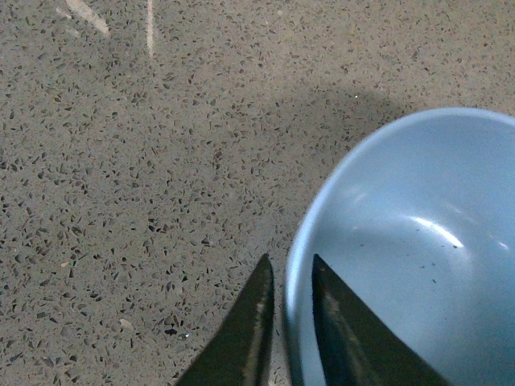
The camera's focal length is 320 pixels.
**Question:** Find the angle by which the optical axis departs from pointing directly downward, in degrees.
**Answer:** 19°

